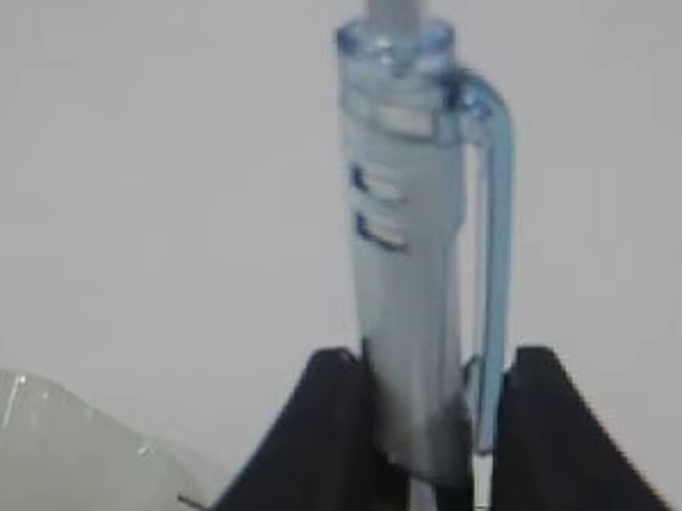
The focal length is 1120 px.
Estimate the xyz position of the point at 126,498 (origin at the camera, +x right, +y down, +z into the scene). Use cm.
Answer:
(-7.1, 8.1, 39.5)

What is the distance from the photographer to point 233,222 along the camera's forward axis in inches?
23.64

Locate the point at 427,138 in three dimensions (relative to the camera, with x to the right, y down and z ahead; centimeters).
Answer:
(0.7, -1.0, 9.5)

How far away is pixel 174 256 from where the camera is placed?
0.58 metres

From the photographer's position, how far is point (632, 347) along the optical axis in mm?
504

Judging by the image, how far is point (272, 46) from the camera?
764 mm

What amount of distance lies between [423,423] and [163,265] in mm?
473

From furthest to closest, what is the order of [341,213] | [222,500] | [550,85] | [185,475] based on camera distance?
[550,85] > [341,213] > [185,475] > [222,500]

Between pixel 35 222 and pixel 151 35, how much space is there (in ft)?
0.74

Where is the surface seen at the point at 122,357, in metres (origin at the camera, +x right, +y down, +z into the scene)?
(-0.097, 0.045, 0.521)

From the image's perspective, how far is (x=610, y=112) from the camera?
67.4 cm

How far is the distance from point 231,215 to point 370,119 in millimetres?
513

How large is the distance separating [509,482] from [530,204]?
0.51m

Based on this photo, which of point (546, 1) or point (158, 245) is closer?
point (158, 245)

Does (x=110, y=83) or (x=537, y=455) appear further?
(x=110, y=83)

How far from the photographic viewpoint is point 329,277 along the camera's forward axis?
0.56 m

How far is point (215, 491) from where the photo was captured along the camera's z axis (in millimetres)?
454

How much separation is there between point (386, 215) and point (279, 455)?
2.2 cm

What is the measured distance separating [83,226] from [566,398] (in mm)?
524

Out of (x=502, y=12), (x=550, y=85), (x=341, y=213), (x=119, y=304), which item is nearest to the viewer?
(x=119, y=304)

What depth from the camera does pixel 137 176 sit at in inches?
25.20

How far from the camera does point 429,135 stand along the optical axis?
0.10 m

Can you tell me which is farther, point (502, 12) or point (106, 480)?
point (502, 12)
